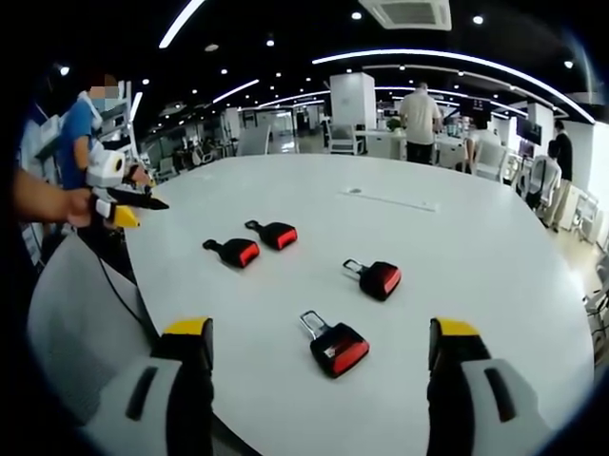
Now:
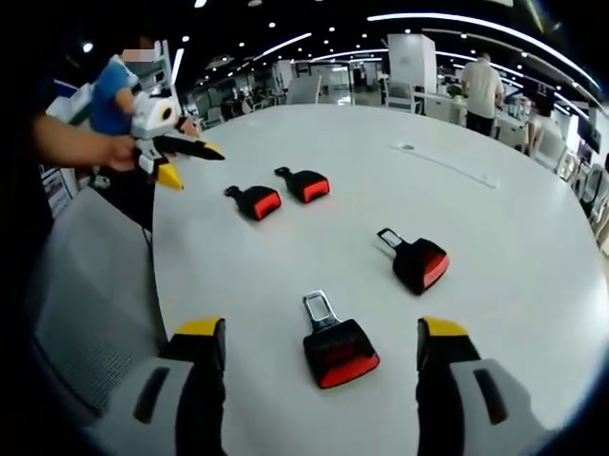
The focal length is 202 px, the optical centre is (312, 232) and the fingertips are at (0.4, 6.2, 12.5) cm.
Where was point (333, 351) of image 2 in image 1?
[335, 344]
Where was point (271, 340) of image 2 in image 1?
[281, 353]
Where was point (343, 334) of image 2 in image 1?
[338, 334]
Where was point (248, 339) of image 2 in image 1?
[261, 357]
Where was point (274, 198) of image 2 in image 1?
[254, 247]
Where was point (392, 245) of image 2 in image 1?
[355, 271]
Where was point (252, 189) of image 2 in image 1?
[231, 241]
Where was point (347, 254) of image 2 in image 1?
[322, 282]
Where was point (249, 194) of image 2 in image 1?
[229, 246]
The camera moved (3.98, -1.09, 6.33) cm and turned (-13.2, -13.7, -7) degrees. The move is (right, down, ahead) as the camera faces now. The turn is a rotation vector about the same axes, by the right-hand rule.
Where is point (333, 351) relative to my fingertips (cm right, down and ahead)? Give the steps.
Same point in image 1: (335, 344)
Lens distortion: large, but it mostly cancels out here
With the camera's turn undone = (335, 344) rotated by (13.2, 13.7, 7) degrees = (371, 297)
Parallax in y = 297 - 351 = -54 px
Pixels from centre = 297 - 232 = 65 px
Depth = (focal length · move down - pixels from centre · move ahead) / parallax = (202 · (-1.09) - 65 · 6.33) / (-54) = (-220.18 - 411.45) / (-54) = -631.63 / (-54) = 11.7 cm
Right of the camera ≈ 1.4 cm
Down from the camera ≈ 7.9 cm
Offset = (right, down, depth) - fingertips = (1.4, 7.9, 11.7) - (0.4, 6.2, 12.5) = (1.0, 1.7, -0.8) cm
Between the fingers? maybe
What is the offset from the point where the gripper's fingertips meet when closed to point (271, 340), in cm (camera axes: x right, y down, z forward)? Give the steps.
Same point in image 1: (281, 353)
Lens distortion: large, but it mostly cancels out here
With the camera's turn undone = (281, 353) rotated by (13.2, 13.7, 7) degrees = (320, 294)
Parallax in x = 320 - 271 = 49 px
Pixels from centre = 320 - 312 = 8 px
Depth = (focal length · move right - pixels from centre · move ahead) / parallax = (202 · 3.98 - 8 · 6.33) / 49 = (803.96 - 50.64) / 49 = 753.32 / 49 = 15.4 cm
Right of the camera ≈ -3.5 cm
Down from the camera ≈ 9.3 cm
Offset = (right, down, depth) - fingertips = (-3.5, 9.3, 15.4) - (0.4, 6.2, 12.5) = (-3.9, 3.1, 2.9) cm
Between the fingers? no
